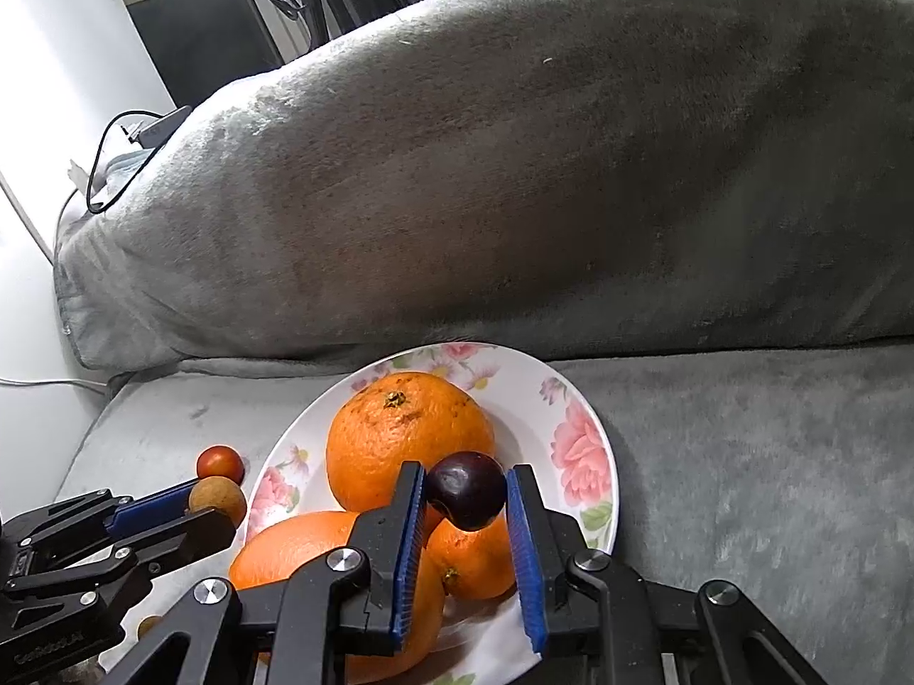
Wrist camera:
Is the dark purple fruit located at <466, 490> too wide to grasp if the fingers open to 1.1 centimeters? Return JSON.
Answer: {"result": true}
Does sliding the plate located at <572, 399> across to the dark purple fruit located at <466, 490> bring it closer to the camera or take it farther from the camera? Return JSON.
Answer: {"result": "closer"}
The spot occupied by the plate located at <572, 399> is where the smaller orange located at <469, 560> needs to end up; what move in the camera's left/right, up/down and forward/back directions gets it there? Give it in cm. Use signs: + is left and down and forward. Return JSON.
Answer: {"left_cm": -4.4, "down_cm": -5.5, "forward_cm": 3.7}
